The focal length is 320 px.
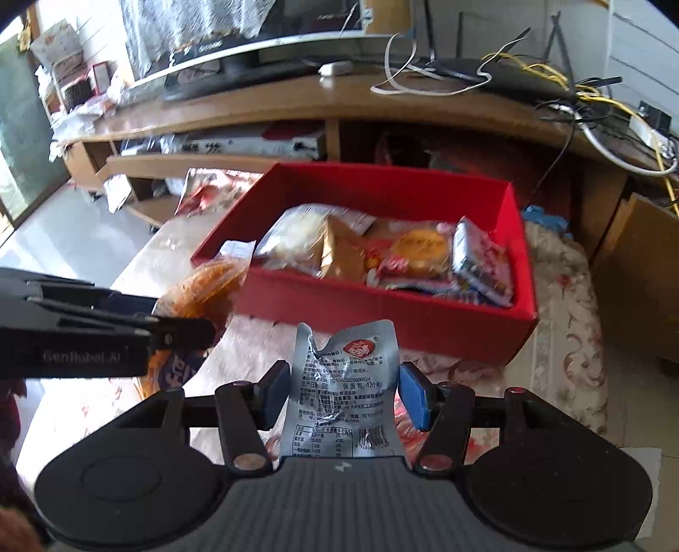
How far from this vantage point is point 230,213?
0.973 feet

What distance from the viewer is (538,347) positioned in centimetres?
24.1

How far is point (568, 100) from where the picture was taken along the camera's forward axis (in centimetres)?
30.9

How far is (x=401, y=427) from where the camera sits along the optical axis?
21.7cm

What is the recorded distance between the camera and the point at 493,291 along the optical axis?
0.231 meters

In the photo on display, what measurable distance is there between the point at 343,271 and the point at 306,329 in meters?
0.116

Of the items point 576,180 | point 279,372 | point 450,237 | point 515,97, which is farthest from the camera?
point 576,180

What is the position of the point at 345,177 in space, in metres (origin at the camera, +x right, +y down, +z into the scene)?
(0.003, -0.137, 0.351)

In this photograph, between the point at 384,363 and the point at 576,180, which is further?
the point at 576,180

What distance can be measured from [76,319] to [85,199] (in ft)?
6.057

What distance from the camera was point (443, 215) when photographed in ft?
1.140

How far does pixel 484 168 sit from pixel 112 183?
1058 mm

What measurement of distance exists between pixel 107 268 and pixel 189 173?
2.425 ft

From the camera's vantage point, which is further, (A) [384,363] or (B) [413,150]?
(B) [413,150]

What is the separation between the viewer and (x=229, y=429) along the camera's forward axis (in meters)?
0.068

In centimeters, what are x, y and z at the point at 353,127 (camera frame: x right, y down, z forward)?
(1.6, -24.0, 40.7)

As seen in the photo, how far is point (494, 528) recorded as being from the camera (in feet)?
0.120
